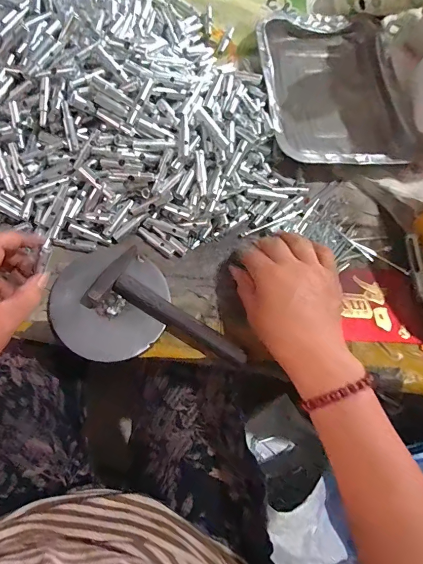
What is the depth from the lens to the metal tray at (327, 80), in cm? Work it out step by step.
Opposite edges: (267, 97), (409, 98)
True span across the view ≈ 19.2 cm
Span in the image = √((409 - 267)² + (98 - 97)²) = 142 px
Focal length ≈ 370 px
Distance = focal length · true span / span in the image = 370 · 19.2 / 142 = 50.0 cm
